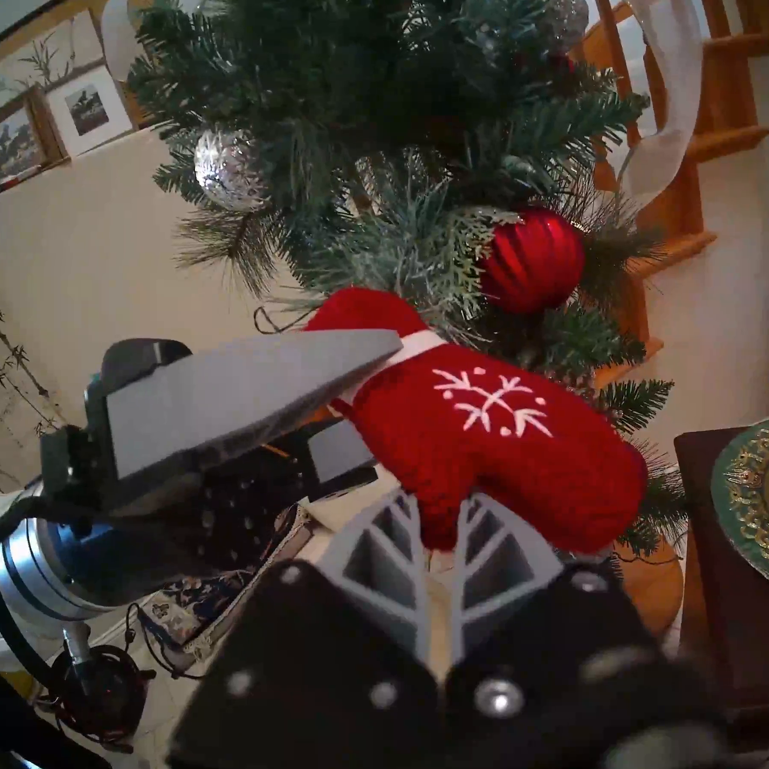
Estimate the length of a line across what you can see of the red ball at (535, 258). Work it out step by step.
Real size ≈ 7.2 cm
Edges: (514, 313), (554, 211)
Size in the image = √((554 - 514)² + (313 - 211)²) = 110 px
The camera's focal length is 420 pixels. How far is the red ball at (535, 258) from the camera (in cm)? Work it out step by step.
Depth = focal length × real size / size in the image = 420 × 7.2 / 110 = 27.5 cm
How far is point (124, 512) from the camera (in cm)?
11.0
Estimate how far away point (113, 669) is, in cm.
107.0
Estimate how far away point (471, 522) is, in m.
0.09
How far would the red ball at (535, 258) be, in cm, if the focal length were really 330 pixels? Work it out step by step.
Depth = focal length × real size / size in the image = 330 × 7.2 / 110 = 21.6 cm
